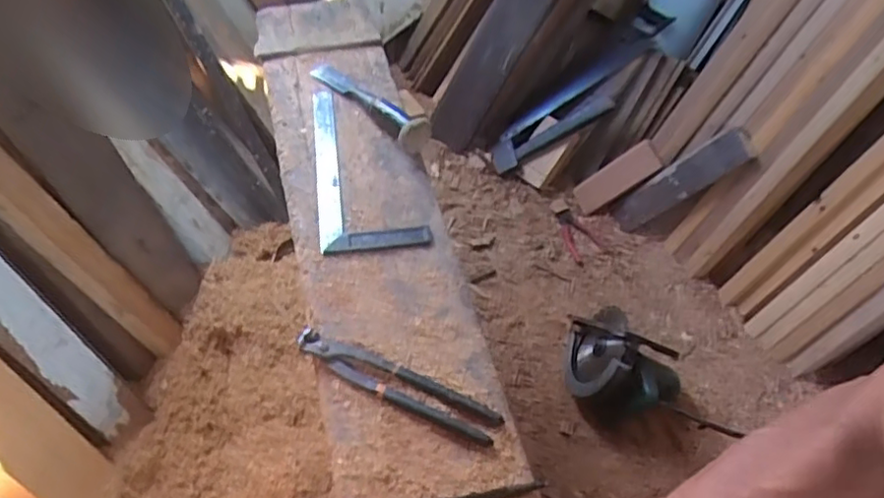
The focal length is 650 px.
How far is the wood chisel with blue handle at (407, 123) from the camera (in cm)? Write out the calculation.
Edge pixels: (319, 65), (424, 146)
Actual span ~ 18.4 cm
Span in the image = sqrt((424 - 319)**2 + (146 - 65)**2) = 133 px
Distance = focal length * actual span / span in the image = 650 * 18.4 / 133 = 89.9 cm
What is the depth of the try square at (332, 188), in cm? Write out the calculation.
Edge pixels: (328, 90), (328, 254)
Actual span ~ 21.3 cm
Span in the image = 254 - 90 = 164 px
Distance = focal length * actual span / span in the image = 650 * 21.3 / 164 = 84.4 cm
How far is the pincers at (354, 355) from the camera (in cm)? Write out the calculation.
Edge pixels: (299, 333), (497, 425)
Actual span ~ 21.9 cm
Span in the image = sqrt((497 - 299)**2 + (425 - 333)**2) = 218 px
Distance = focal length * actual span / span in the image = 650 * 21.9 / 218 = 65.3 cm
